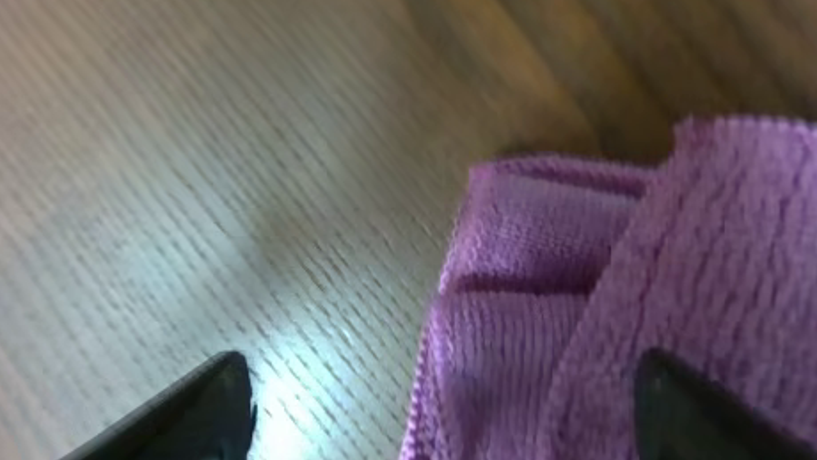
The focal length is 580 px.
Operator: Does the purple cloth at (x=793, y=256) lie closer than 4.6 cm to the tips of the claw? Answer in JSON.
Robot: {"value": false}
